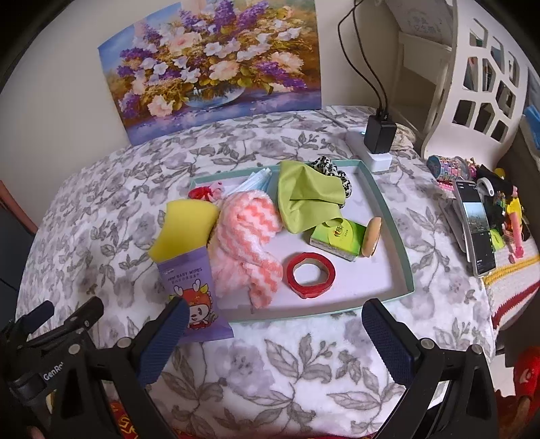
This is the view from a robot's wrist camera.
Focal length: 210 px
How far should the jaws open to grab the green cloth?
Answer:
8.1cm
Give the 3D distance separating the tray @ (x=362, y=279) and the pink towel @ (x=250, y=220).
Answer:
15.9cm
